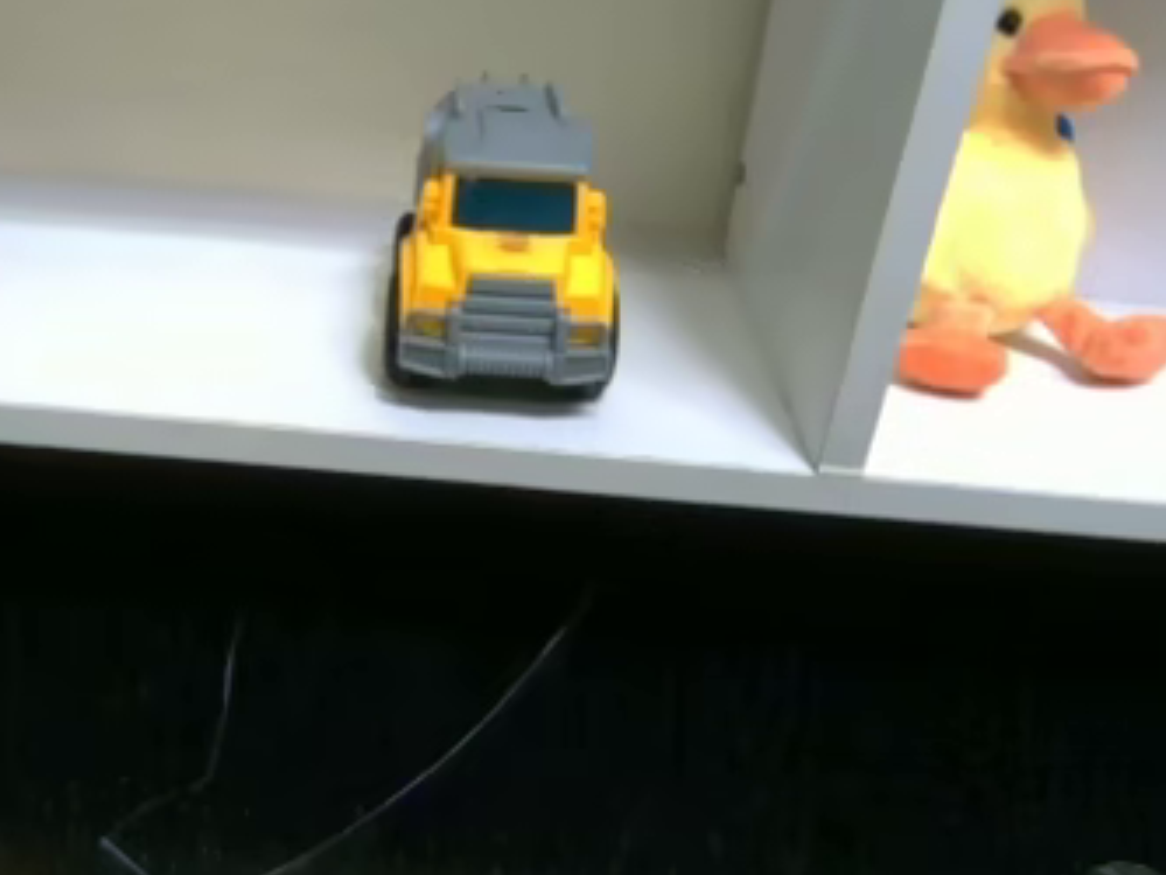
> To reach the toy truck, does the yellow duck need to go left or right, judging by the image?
left
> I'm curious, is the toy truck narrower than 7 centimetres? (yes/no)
yes
